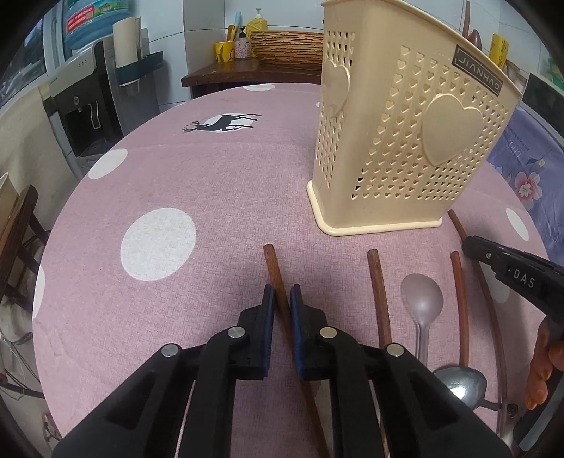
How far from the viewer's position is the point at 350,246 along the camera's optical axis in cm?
15.4

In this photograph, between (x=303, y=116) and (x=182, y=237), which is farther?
(x=303, y=116)

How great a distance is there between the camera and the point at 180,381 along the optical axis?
0.175 ft

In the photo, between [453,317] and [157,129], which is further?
[157,129]

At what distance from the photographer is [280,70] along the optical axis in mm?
533

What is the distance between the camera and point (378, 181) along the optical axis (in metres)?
0.12

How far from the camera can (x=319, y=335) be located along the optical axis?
7.5 centimetres

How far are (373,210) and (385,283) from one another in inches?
2.06

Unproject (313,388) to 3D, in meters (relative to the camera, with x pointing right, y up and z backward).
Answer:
(0.017, -0.084, -0.097)

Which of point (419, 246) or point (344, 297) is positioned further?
point (419, 246)

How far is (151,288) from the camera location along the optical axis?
0.13 m

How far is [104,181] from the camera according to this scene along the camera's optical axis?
7.64 inches

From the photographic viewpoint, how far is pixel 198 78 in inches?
21.06

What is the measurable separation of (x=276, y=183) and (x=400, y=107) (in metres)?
0.13

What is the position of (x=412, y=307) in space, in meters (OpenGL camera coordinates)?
(0.089, -0.048, -0.123)

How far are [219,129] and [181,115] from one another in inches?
4.39

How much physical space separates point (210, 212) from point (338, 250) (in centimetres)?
10.5

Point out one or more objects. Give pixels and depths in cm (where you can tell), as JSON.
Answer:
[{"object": "brown wooden chopstick", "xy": [273, 264], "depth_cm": 14.0}, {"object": "pale spoon", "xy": [421, 299], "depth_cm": 12.5}, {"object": "round table", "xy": [211, 194], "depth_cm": 18.1}, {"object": "woven basket", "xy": [285, 46]}, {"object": "cream perforated utensil holder", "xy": [405, 134], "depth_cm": 9.1}, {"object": "water dispenser", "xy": [81, 105]}]
